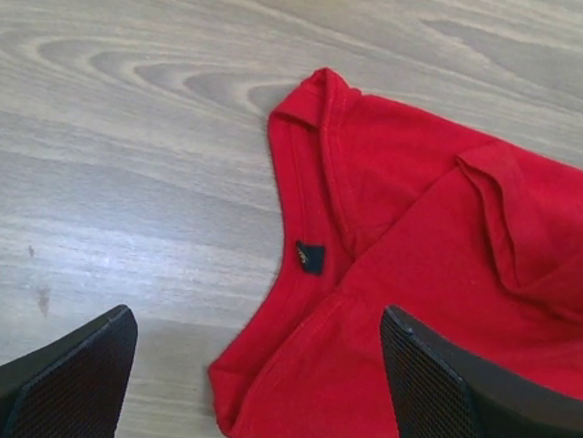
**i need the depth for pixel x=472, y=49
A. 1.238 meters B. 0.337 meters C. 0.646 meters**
B. 0.337 meters

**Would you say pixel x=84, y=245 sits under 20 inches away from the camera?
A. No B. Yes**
B. Yes

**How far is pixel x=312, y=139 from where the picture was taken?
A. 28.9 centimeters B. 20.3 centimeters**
A. 28.9 centimeters

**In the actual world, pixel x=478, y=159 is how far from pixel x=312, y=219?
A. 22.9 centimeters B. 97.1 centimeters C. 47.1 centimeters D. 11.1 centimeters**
D. 11.1 centimeters

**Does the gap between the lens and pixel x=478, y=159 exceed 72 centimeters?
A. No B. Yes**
A. No

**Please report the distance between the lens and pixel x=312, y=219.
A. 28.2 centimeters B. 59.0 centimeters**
A. 28.2 centimeters

